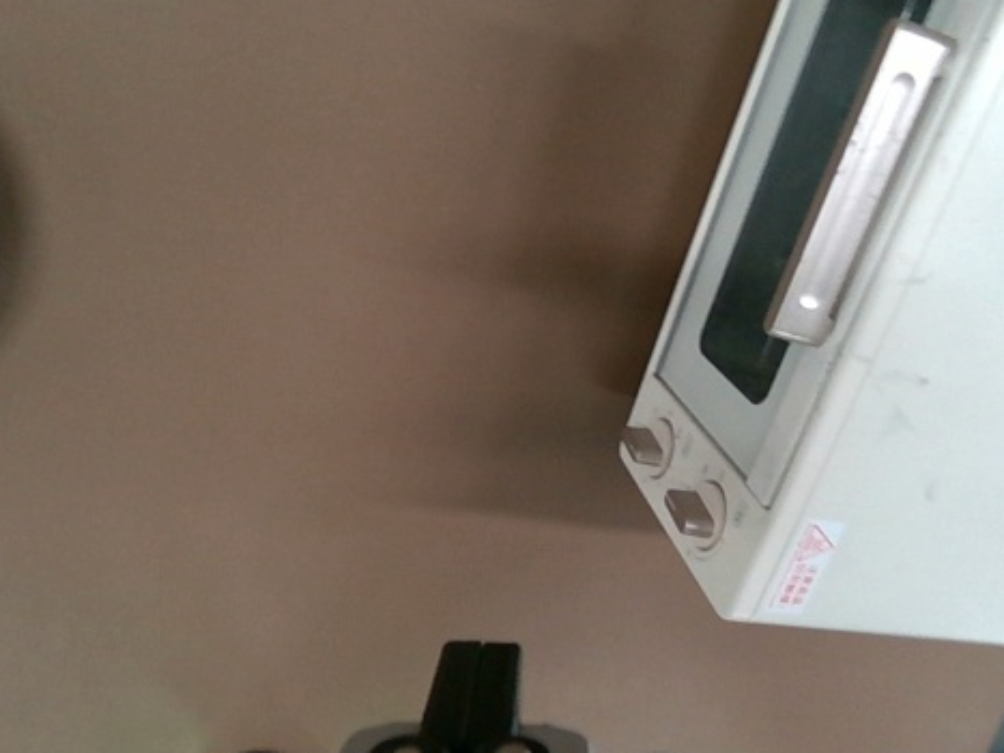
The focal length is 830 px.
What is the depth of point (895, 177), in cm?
33.9
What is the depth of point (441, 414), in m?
0.551
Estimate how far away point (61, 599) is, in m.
0.538
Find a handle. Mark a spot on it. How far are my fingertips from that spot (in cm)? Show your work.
Where the fingertips would meet: pixel (493, 675), depth ≈ 15.5 cm
Handle: pixel (910, 57), depth ≈ 32.2 cm
Forward = object depth − fingertip depth = 32.2 − 15.5 = 16.7 cm
Right of the fingertips ≈ 15.3 cm
Down from the fingertips ≈ -18.4 cm
Distance = √(forward² + right² + down²) = √(16.7² + 15.3² + (-18.4)²) = 29.2 cm
